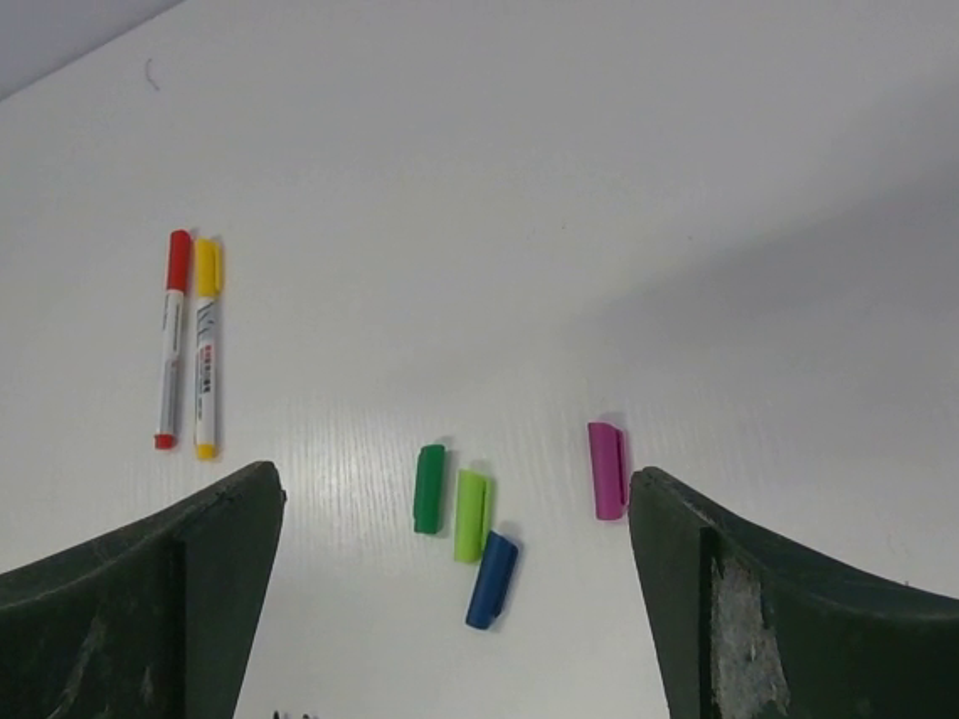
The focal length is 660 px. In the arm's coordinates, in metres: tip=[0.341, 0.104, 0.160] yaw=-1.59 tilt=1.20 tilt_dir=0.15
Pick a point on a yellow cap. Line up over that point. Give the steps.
Yellow cap: at (207, 251)
Going straight down, the gripper lands at: (612, 531)
Error right in the image ≈ -0.238 m
Error up in the image ≈ 0.176 m
Image right, in the arm's axes = (cos(yaw), sin(yaw)) = (cos(-1.59), sin(-1.59)) = (-0.019, -1.000)
Image up, in the arm's axes = (-sin(yaw), cos(yaw)) = (1.000, -0.019)
Move = error right · image right + error up · image up = -0.238 · (-0.019, -1.000) + 0.176 · (1.000, -0.019) = (0.181, 0.235) m
Target = tip + move = (0.341, 0.104) + (0.181, 0.235) = (0.522, 0.339) m
Distance to move = √(0.181² + 0.235²) = 0.297 m
Lined up before moving (within 0.02 m)? 0.297 ≥ 0.02, so no
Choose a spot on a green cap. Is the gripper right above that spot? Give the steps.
Green cap: at (431, 455)
Going straight down, the gripper lands at: (612, 531)
Error right in the image ≈ -0.081 m
Error up in the image ≈ 0.037 m
Image right, in the arm's axes = (cos(yaw), sin(yaw)) = (cos(-1.59), sin(-1.59)) = (-0.019, -1.000)
Image up, in the arm's axes = (-sin(yaw), cos(yaw)) = (1.000, -0.019)
Move = error right · image right + error up · image up = -0.081 · (-0.019, -1.000) + 0.037 · (1.000, -0.019) = (0.039, 0.080) m
Target = tip + move = (0.341, 0.104) + (0.039, 0.080) = (0.380, 0.184) m
Distance to move = √(0.039² + 0.080²) = 0.089 m
Lined up (within 0.02 m)? 0.089 ≥ 0.02, so no
